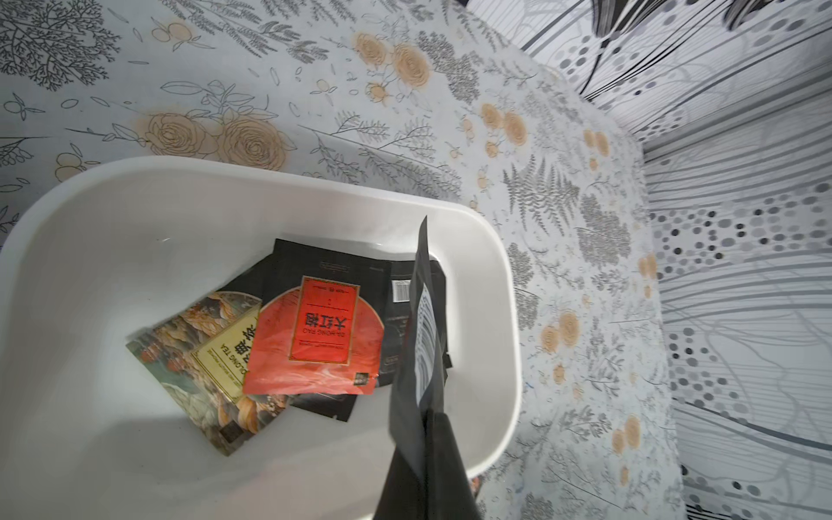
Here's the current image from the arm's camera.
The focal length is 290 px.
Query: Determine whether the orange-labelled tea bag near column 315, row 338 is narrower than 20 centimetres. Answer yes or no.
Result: yes
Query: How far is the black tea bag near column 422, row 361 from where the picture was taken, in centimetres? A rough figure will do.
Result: The camera is separated from the black tea bag near column 422, row 361 by 10 centimetres.
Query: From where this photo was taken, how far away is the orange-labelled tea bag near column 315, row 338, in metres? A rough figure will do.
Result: From where the picture was taken, the orange-labelled tea bag near column 315, row 338 is about 0.19 metres away.
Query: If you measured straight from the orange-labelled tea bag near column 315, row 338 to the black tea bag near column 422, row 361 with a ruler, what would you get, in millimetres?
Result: The vector from the orange-labelled tea bag near column 315, row 338 to the black tea bag near column 422, row 361 has a length of 113 millimetres.
